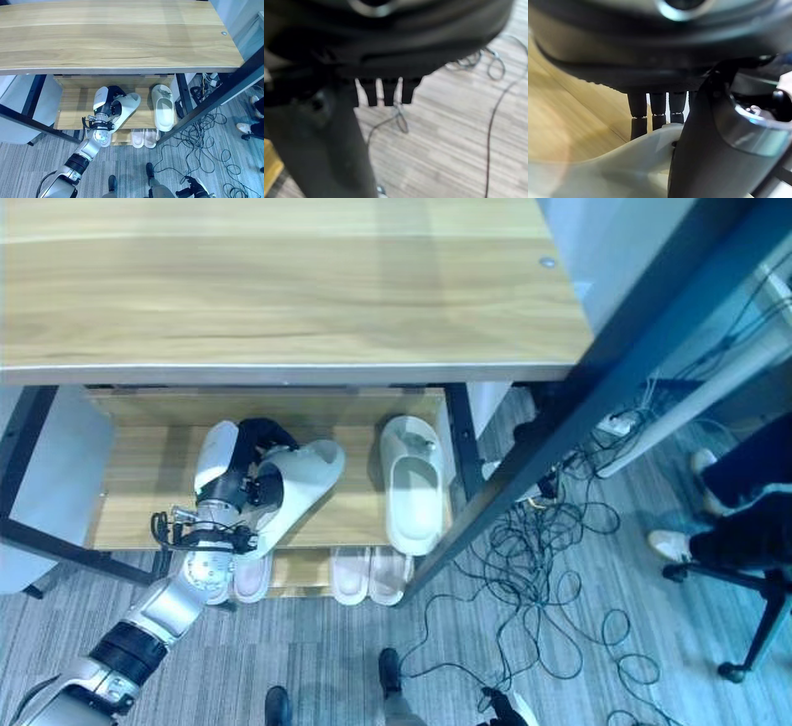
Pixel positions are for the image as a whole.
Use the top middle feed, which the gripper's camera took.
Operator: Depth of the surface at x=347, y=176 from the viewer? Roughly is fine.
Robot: 9 centimeters.
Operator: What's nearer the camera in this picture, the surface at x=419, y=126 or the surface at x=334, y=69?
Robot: The surface at x=334, y=69 is closest.
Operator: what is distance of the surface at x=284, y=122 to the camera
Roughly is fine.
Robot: Depth: 6 centimeters.
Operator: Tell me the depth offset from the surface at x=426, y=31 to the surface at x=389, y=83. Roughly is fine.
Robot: Roughly 4 centimeters farther from the camera.
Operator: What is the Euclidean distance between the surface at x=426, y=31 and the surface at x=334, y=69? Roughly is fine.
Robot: Somewhere around 4 centimeters.
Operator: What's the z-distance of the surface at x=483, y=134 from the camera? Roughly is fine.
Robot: About 57 centimeters from the camera.
